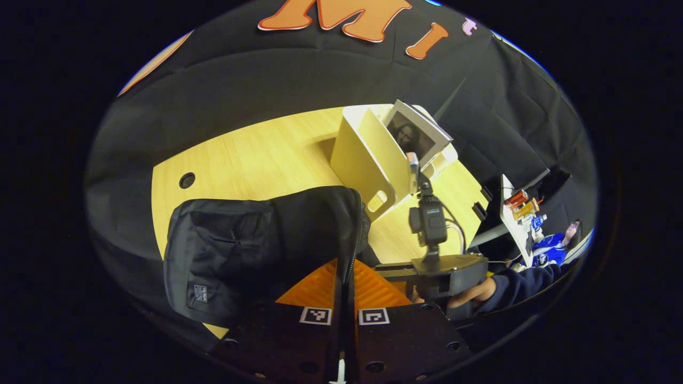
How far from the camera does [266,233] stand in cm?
30.5

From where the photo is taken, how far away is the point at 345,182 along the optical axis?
0.451 meters

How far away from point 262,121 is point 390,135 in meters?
0.438

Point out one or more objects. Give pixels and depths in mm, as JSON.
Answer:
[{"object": "cream bookshelf", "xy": [373, 160], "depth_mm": 318}, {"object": "black schoolbag", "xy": [256, 250], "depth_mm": 289}, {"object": "portrait cover", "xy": [413, 136], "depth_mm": 354}]

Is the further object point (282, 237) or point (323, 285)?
point (282, 237)

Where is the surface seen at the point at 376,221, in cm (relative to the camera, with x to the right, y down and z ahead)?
(9.4, 7.5, 42.9)

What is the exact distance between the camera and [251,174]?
0.409m

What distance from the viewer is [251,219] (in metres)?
0.306

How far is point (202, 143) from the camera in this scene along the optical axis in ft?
1.340

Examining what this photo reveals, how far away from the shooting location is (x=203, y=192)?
0.344 m

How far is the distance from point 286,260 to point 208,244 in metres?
0.170

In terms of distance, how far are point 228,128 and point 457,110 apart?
1.307 m

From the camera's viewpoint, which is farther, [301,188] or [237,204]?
[301,188]

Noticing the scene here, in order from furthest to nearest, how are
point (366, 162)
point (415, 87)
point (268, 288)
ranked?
point (415, 87)
point (366, 162)
point (268, 288)

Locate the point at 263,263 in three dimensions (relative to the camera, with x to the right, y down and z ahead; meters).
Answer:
(-0.146, 0.147, 0.280)

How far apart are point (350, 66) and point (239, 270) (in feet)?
2.366

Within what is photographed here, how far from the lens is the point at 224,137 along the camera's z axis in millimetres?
442

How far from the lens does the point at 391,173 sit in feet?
1.342
